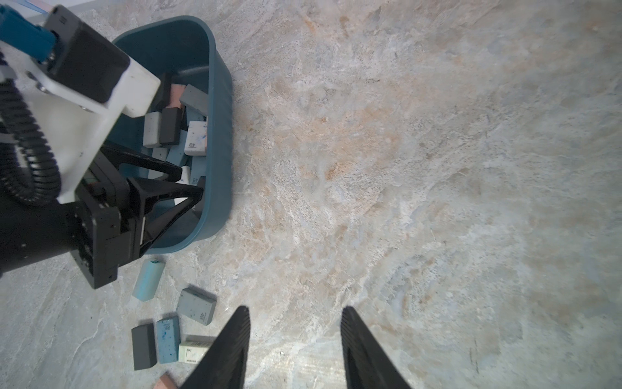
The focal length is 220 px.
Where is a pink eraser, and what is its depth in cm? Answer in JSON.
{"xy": [178, 88], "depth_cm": 29.9}
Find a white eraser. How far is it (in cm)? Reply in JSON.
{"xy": [195, 147], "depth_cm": 26.6}
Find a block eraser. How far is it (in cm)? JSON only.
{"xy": [143, 339], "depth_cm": 26.6}
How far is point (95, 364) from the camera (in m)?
0.288
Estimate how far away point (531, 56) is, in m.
0.222
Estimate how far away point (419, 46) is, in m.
0.249
